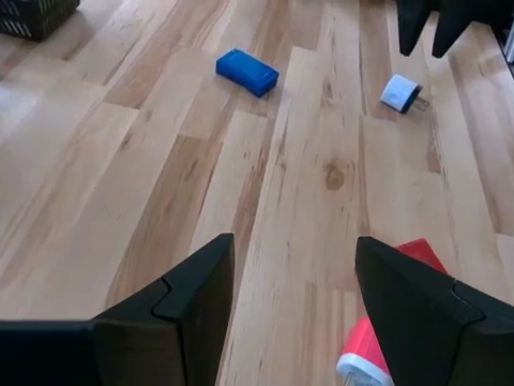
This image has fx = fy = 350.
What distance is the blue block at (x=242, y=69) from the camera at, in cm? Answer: 36.9
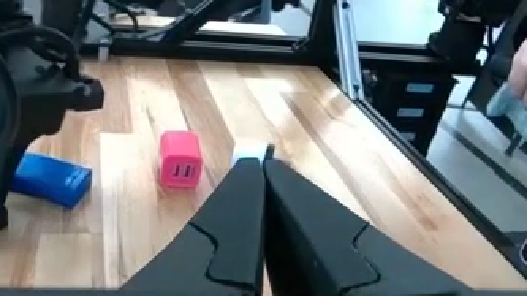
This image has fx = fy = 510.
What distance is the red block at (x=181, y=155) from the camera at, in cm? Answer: 41.7
